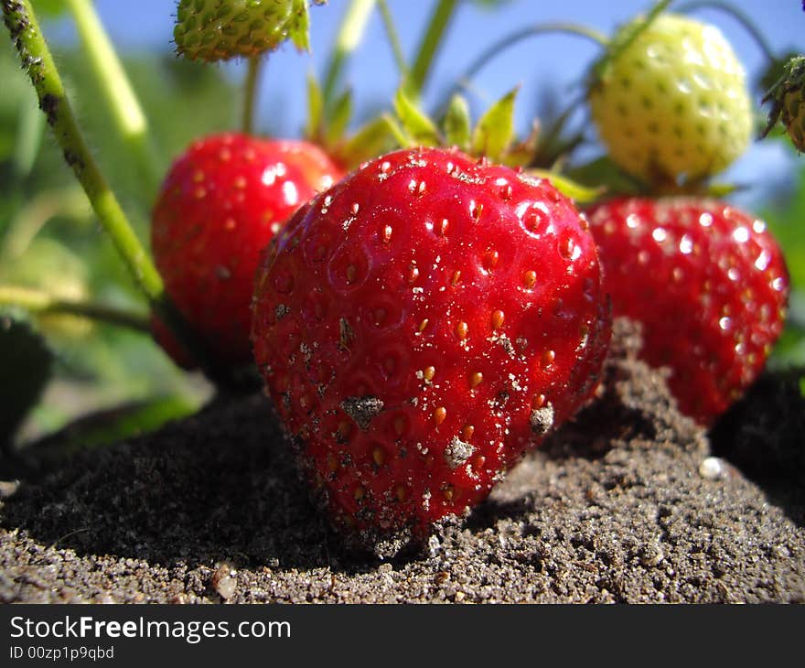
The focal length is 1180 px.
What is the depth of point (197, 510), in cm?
11.9
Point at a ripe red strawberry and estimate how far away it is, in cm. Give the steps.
Location: (428, 330)
Endpoints: (332, 511), (513, 171)
Span in the image = sqrt((513 - 332)^2 + (511 - 171)^2) = 385 px
Physical span ≈ 3.7 cm
Depth = focal length * physical span / span in the image = 1180 * 3.7 / 385 = 11.3 cm
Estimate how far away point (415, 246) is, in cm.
11.3
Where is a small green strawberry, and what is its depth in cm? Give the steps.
Location: (670, 100)
Endpoints: (641, 19), (700, 180)
Span in the image = sqrt((700 - 641)^2 + (180 - 19)^2) = 171 px
Physical span ≈ 2.1 cm
Depth = focal length * physical span / span in the image = 1180 * 2.1 / 171 = 14.5 cm
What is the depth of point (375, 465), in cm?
11.2
